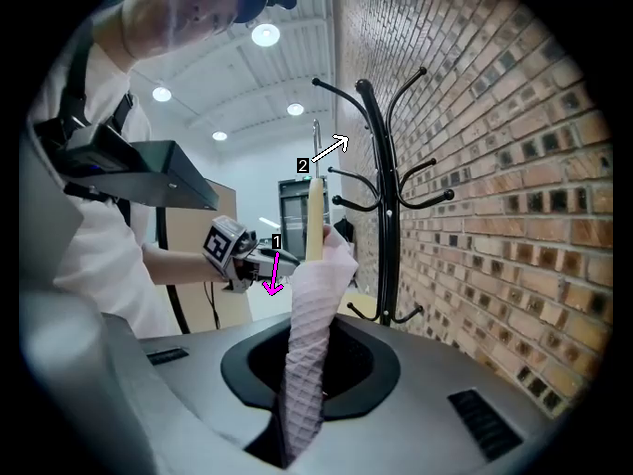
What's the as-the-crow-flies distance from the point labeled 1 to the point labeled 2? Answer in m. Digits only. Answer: 3.32
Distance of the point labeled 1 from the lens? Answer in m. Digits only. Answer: 2.62
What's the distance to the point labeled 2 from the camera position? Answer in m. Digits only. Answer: 2.28
